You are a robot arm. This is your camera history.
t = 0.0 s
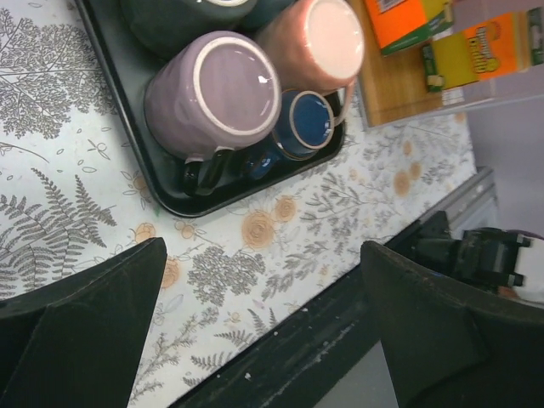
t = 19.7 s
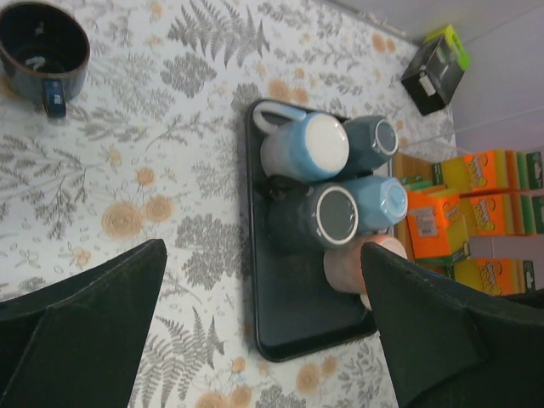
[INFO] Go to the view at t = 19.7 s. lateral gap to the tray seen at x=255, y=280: 11 millimetres left
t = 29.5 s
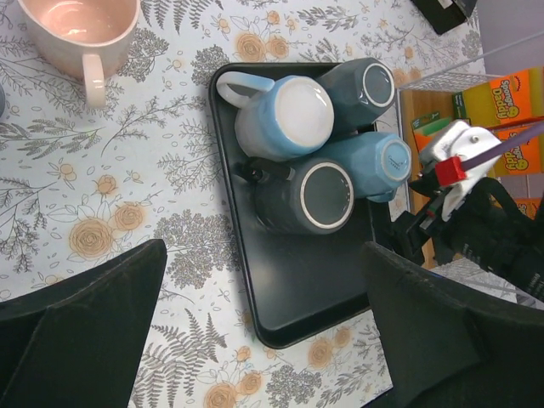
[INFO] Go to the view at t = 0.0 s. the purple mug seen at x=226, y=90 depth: 234 millimetres
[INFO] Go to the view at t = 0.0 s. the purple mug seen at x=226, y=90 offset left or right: 27 millimetres left
